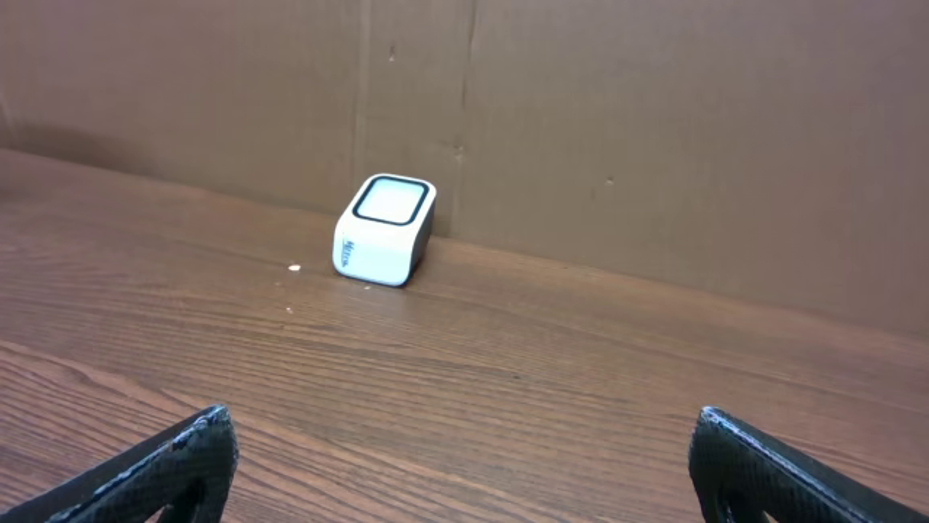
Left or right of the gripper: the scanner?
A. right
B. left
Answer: B.
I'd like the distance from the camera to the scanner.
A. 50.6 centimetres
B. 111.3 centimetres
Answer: A.
